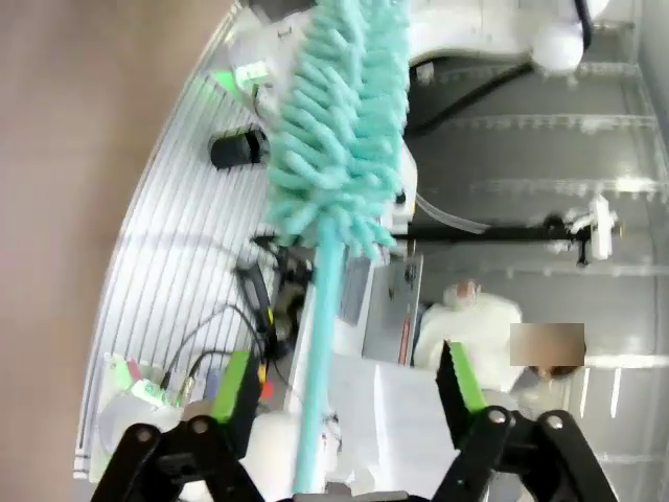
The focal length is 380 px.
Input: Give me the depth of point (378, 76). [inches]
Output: 6.9 in
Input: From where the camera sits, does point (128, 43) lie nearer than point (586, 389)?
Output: yes
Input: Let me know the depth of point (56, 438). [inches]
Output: 13.3 in
